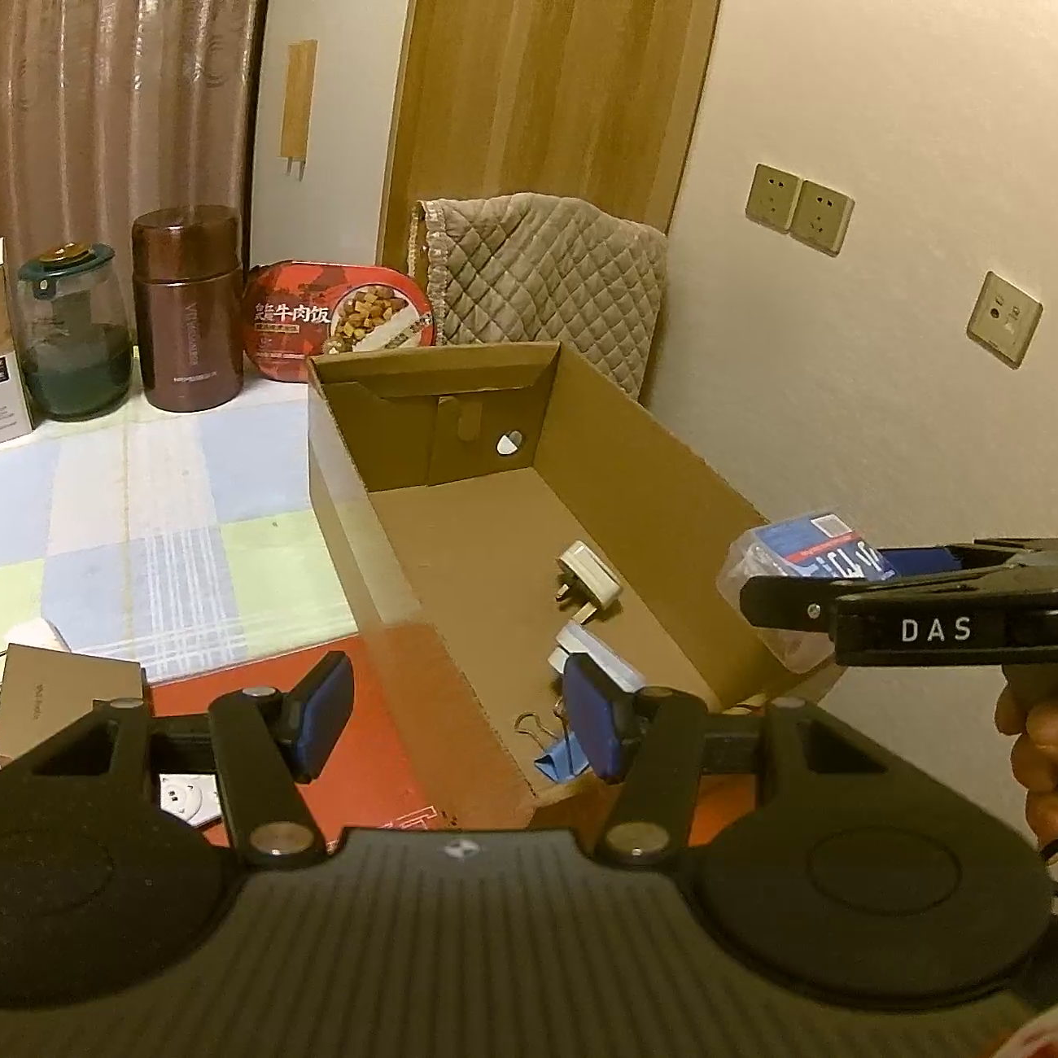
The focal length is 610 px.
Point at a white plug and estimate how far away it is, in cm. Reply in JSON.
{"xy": [583, 574], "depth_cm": 41.0}
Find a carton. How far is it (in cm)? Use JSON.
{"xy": [447, 534], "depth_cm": 48.0}
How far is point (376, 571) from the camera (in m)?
0.30
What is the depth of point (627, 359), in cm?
90.2
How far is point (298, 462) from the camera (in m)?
0.53
